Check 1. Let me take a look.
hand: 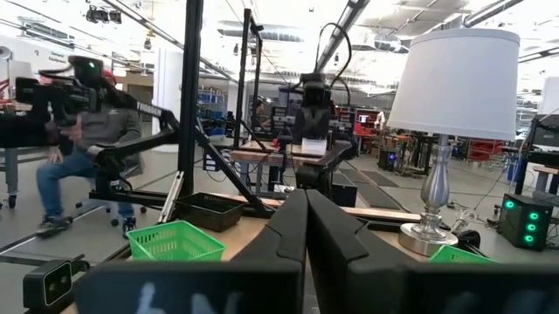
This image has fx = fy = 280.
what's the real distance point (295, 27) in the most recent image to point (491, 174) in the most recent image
452 cm
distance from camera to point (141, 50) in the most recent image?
526 cm
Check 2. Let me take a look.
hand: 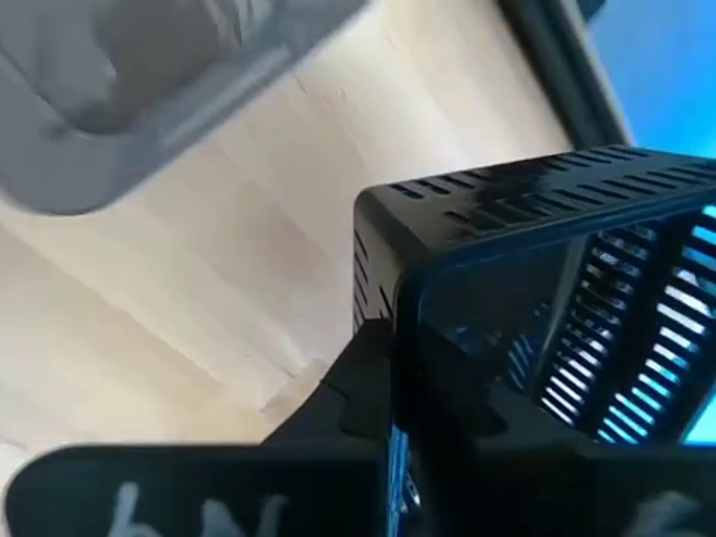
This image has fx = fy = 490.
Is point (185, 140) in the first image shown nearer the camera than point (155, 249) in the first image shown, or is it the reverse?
point (155, 249) in the first image shown
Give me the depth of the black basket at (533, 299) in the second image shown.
18 cm
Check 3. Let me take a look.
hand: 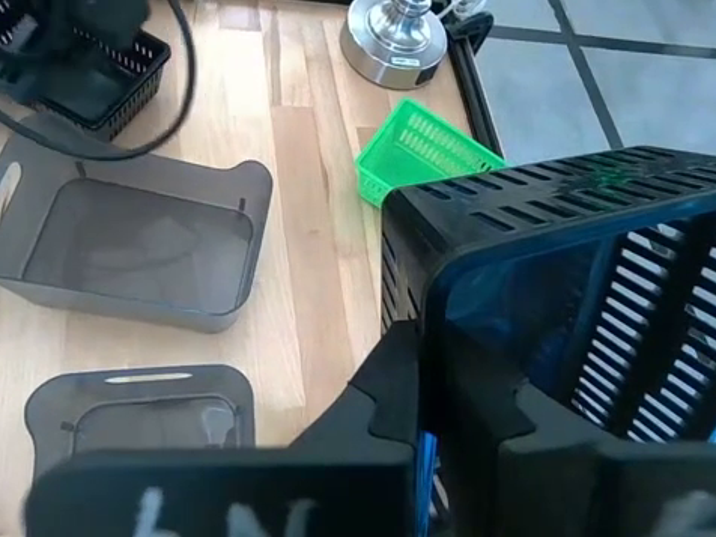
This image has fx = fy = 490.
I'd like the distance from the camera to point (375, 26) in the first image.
516 cm
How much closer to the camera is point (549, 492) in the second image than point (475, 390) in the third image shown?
3 cm
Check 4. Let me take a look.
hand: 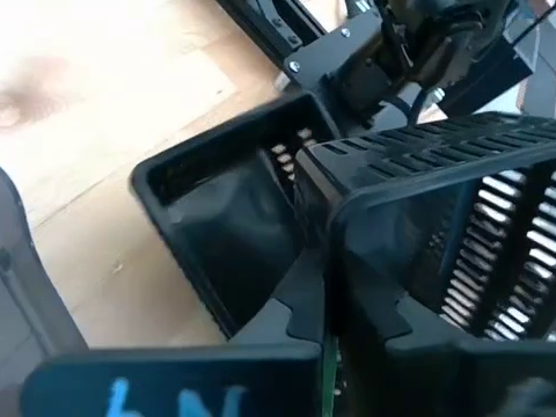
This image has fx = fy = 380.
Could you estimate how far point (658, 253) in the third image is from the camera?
17 cm
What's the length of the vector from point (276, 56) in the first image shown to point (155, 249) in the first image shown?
513 cm
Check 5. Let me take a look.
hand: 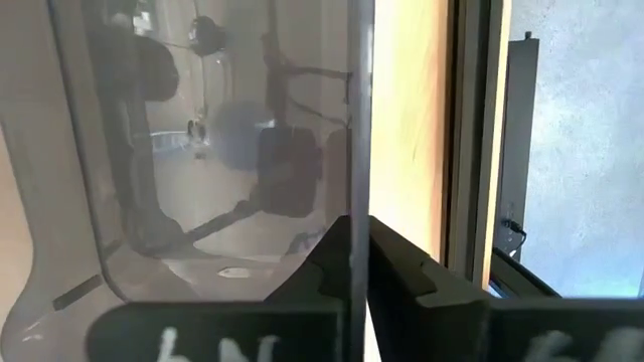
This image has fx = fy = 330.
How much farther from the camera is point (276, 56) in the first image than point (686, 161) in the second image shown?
509 cm
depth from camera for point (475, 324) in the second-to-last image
18 cm
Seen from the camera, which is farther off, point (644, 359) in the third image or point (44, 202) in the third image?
point (44, 202) in the third image
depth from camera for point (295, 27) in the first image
515 cm
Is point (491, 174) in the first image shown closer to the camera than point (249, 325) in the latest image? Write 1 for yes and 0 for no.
0
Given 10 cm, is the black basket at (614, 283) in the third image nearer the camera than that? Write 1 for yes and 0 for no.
0
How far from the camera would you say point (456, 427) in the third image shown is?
7 cm
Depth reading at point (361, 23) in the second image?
23 cm
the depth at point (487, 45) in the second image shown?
25 cm
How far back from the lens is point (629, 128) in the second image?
29 cm
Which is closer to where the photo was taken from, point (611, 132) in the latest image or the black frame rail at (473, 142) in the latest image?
the black frame rail at (473, 142) in the latest image
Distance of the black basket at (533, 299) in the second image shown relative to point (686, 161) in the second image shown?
7 cm
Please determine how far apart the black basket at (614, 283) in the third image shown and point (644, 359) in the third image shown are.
3 cm
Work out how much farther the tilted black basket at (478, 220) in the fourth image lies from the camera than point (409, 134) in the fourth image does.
3 cm
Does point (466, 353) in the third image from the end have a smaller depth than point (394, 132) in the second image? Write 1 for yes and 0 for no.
1
